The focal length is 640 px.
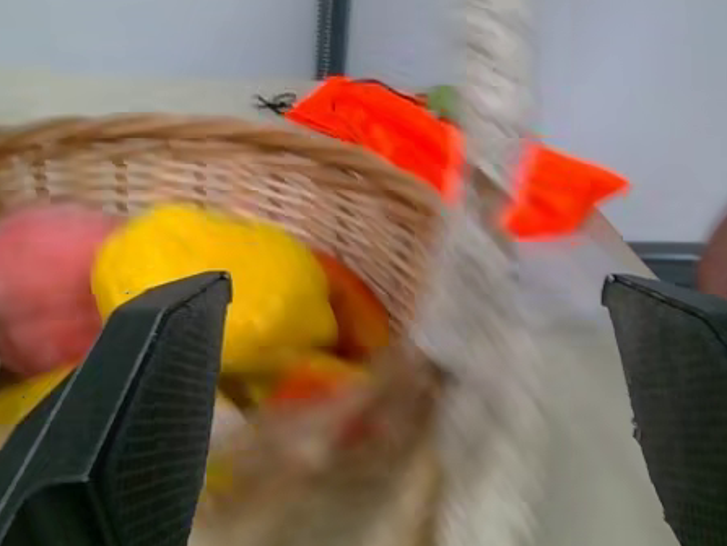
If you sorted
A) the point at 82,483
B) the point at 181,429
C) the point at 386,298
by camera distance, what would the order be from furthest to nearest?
the point at 386,298
the point at 181,429
the point at 82,483

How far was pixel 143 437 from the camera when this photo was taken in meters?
0.067

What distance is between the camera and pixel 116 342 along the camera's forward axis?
0.071 metres

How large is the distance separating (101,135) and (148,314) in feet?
0.689

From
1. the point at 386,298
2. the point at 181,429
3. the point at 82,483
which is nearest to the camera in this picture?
the point at 82,483

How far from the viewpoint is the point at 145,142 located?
0.879ft

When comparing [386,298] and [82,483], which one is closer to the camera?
[82,483]

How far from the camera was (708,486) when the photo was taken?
0.074m

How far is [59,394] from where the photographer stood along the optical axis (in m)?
0.065

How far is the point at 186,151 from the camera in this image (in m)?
0.273

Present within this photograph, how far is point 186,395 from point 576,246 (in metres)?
0.440

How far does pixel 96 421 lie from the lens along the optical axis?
0.062 meters

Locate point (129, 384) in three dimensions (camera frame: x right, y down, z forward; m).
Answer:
(-0.024, 0.011, 0.066)

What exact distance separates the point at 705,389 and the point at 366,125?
1.472ft

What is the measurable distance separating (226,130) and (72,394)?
219 millimetres

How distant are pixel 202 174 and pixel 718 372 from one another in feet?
0.778

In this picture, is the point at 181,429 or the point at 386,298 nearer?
the point at 181,429

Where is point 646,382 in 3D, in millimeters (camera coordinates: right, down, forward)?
(40, 15, 90)

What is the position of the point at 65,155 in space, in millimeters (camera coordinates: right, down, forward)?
(-120, -48, 256)

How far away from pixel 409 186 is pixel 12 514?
21.1 cm

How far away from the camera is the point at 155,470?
7.0 centimetres

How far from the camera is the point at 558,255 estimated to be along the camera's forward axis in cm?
46.5
